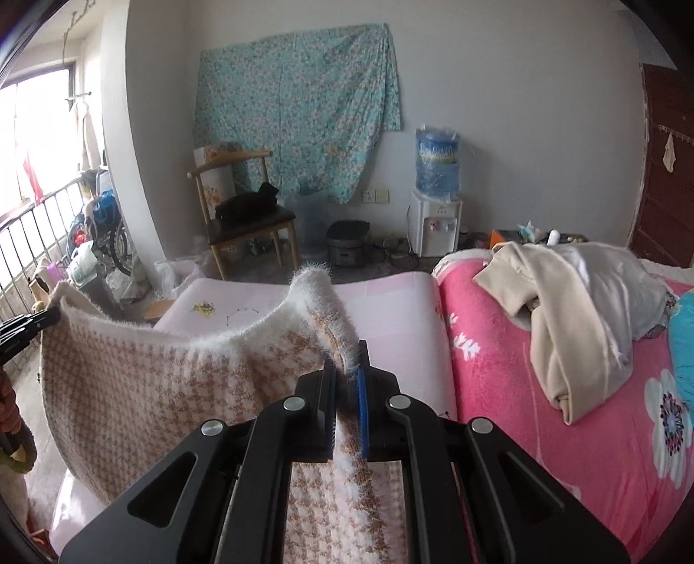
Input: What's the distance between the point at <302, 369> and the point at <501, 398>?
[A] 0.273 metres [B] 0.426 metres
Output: A
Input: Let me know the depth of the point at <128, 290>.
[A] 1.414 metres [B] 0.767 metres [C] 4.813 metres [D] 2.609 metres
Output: A
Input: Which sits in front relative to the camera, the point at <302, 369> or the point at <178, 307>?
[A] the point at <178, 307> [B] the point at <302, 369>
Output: B
